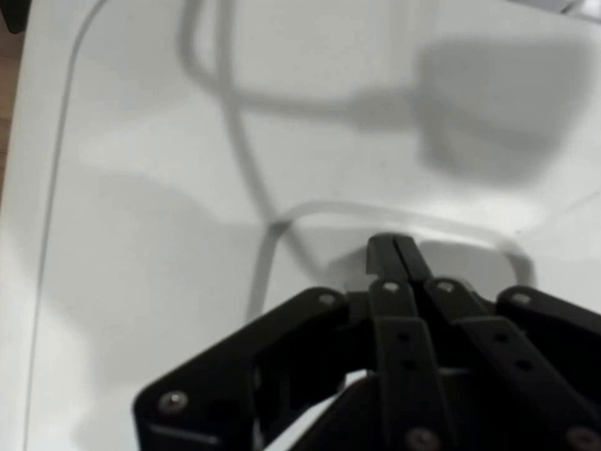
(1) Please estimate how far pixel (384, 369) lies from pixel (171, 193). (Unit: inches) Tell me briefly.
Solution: Measured point to point, pixel (384, 369) and pixel (171, 193) are 4.6 inches apart.
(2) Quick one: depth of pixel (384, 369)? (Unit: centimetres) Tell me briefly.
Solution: The distance from the camera to pixel (384, 369) is 8.8 centimetres.
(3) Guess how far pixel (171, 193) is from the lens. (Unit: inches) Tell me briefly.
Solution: The distance from the camera to pixel (171, 193) is 7.0 inches.
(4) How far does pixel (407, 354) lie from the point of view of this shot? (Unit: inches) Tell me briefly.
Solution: From the lens, pixel (407, 354) is about 3.6 inches away.
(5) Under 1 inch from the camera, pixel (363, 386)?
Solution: Nope.
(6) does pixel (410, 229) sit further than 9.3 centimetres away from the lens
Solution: Yep.
